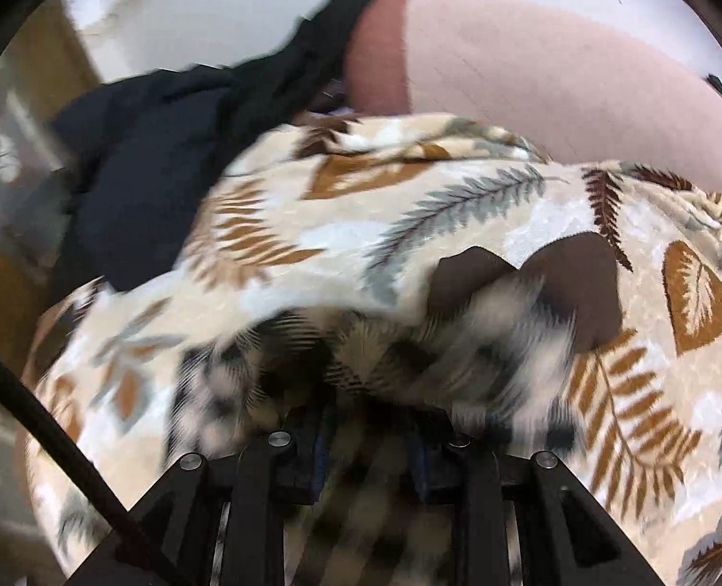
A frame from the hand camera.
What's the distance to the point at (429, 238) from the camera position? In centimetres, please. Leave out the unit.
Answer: 24.6
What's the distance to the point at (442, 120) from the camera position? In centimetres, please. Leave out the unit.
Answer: 31.1
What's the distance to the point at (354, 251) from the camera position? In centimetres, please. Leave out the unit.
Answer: 25.0
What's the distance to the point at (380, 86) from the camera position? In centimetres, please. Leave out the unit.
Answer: 32.7
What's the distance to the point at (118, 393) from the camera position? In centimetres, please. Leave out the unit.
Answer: 19.0
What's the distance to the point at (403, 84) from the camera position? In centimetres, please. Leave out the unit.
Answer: 31.3
